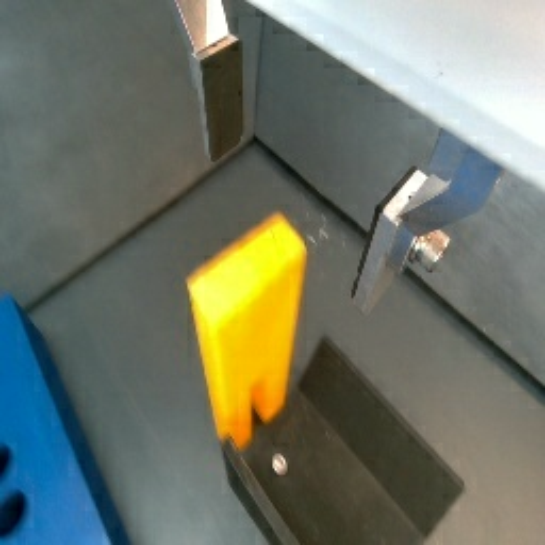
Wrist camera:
Relative to the camera, the spot at pixel 248,499 sits at a depth of 206 millimeters.
Subtracting the depth of the spot at pixel 213,348 from that of the spot at pixel 58,499 gives 48 millimeters.
The range from the camera to the spot at pixel 50,490 is 194 millimeters.
The picture puts the spot at pixel 356,463 at a depth of 248 millimeters.
The vector from the spot at pixel 213,348 to the spot at pixel 58,499 has a length of 133 millimeters.
